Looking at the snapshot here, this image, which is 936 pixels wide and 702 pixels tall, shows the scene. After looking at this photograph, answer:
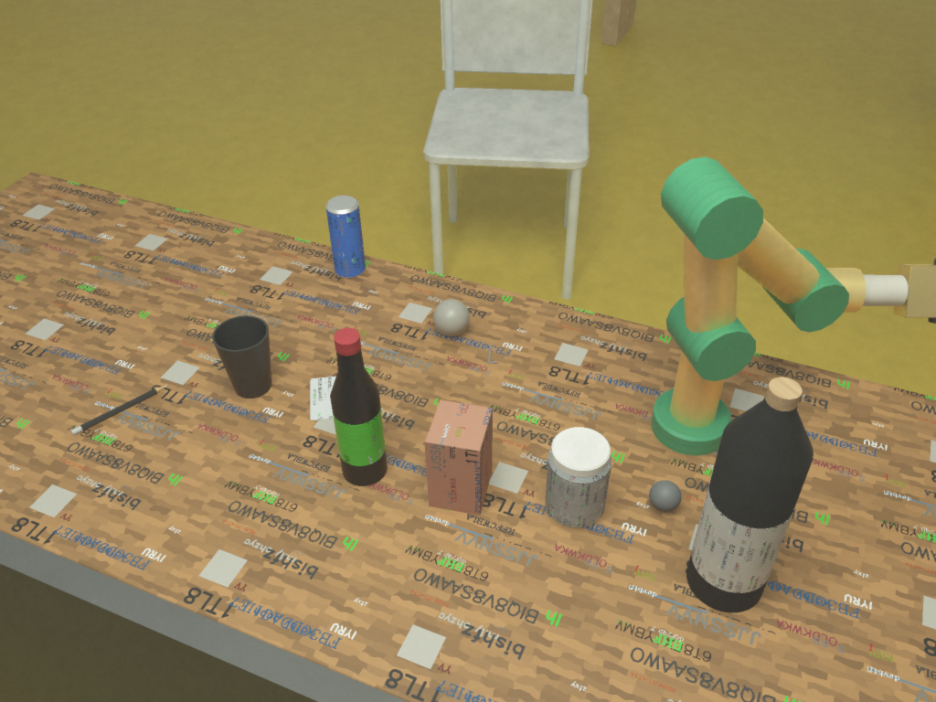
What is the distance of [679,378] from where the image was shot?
3.706 feet

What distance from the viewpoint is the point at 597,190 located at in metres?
3.034

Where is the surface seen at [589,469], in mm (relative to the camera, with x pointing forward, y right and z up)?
(1008, 140, -137)

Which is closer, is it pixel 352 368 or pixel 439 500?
pixel 352 368

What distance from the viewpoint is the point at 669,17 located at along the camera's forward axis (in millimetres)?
4221

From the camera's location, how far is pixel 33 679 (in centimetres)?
71.6

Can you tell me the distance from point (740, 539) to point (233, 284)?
3.052 feet

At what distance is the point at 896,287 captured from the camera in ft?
3.841

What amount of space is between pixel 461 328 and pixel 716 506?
538 millimetres

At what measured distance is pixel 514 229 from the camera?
2856mm

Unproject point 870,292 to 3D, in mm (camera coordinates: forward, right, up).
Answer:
(1170, 540, 78)

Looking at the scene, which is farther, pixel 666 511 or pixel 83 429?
pixel 83 429

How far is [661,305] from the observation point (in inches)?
100.38

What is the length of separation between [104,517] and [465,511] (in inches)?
17.93

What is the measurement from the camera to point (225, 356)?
3.922 feet

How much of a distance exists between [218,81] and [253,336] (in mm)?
2827

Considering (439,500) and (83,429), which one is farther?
(83,429)
